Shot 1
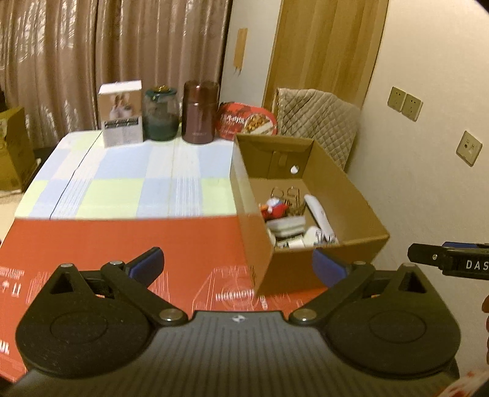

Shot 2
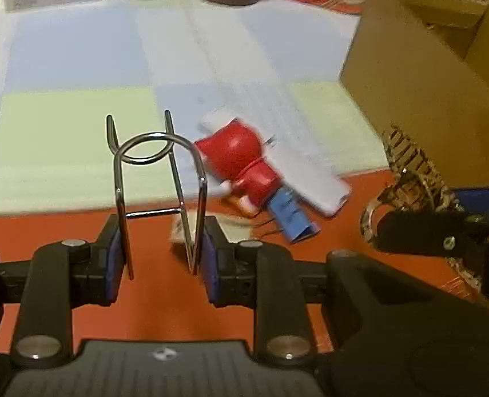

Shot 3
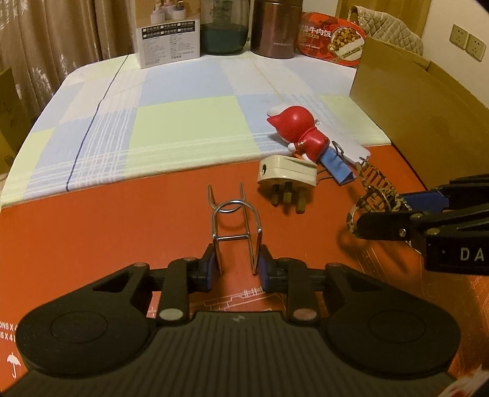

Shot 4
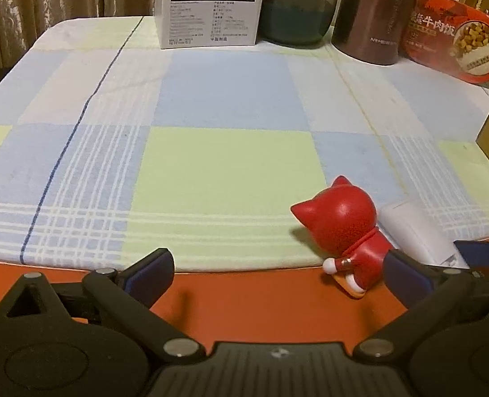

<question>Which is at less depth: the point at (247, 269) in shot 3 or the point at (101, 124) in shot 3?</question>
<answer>It's the point at (247, 269) in shot 3.</answer>
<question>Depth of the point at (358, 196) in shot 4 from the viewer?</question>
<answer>Close to 7.6 inches.</answer>
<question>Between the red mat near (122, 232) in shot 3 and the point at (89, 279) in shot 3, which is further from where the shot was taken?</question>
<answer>The more distant is the red mat near (122, 232) in shot 3.</answer>
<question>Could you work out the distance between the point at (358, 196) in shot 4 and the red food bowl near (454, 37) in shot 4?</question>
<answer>It's about 17.6 inches.</answer>
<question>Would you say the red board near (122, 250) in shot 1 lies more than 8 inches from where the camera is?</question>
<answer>yep</answer>
